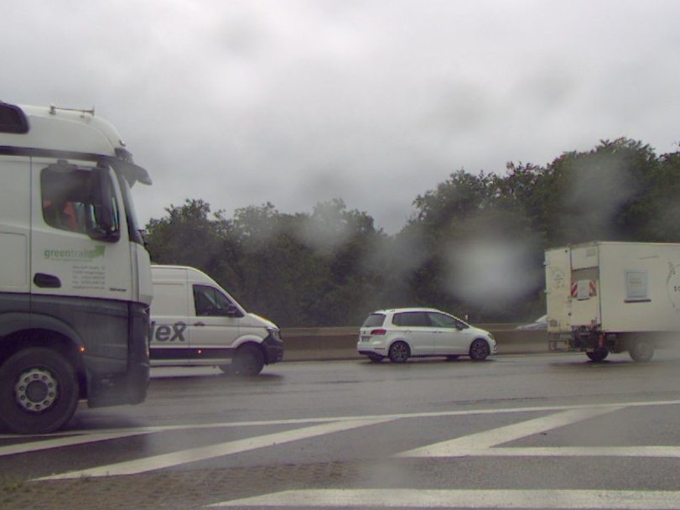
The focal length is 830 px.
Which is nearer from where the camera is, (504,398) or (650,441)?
(650,441)

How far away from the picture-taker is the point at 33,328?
9598mm

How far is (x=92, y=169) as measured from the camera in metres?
9.52

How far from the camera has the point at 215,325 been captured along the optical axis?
18.9 metres

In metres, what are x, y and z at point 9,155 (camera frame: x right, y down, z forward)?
(-3.81, -1.10, 9.16)

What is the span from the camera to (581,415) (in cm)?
999

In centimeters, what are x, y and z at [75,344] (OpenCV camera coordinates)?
(-308, 100, 930)

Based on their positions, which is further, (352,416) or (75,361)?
(352,416)

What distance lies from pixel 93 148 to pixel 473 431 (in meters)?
5.29

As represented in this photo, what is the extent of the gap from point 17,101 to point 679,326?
20.6 meters

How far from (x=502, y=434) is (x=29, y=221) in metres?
5.62

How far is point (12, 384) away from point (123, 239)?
2056 mm

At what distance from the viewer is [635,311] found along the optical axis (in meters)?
23.2

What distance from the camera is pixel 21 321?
31.0 ft

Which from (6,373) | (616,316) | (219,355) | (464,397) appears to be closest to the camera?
(6,373)

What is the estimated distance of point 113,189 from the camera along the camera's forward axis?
954 centimetres

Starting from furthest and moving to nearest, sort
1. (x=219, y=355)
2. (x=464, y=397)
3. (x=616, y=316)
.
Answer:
1. (x=616, y=316)
2. (x=219, y=355)
3. (x=464, y=397)

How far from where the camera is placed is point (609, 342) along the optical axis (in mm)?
24072

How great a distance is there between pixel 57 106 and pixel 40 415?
348 centimetres

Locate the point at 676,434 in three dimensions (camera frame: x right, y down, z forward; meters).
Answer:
(3.23, 1.68, 8.41)

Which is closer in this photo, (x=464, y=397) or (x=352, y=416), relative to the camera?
(x=352, y=416)

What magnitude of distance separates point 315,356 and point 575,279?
8.48m

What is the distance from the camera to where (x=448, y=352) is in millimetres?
25281
